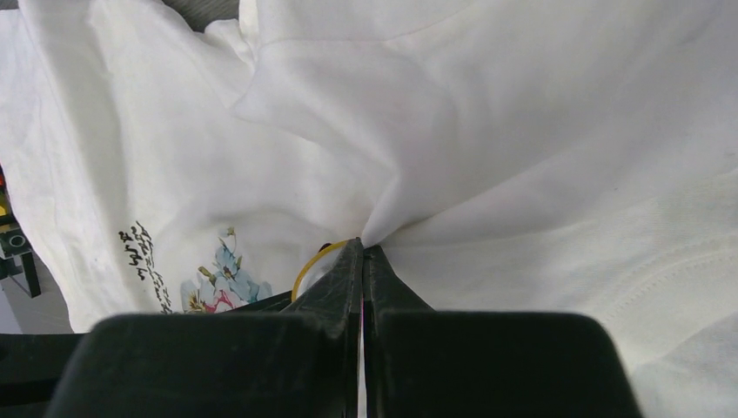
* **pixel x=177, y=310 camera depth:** 0.296 metres
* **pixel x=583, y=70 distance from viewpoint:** 0.112 metres
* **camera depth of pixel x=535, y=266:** 0.143 metres
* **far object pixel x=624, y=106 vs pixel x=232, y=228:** Pixel x=232, y=228
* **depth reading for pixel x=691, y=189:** 0.111 metres
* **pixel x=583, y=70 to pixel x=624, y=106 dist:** 0.016 metres
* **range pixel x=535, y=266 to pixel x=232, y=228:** 0.173 metres
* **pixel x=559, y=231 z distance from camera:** 0.135 metres
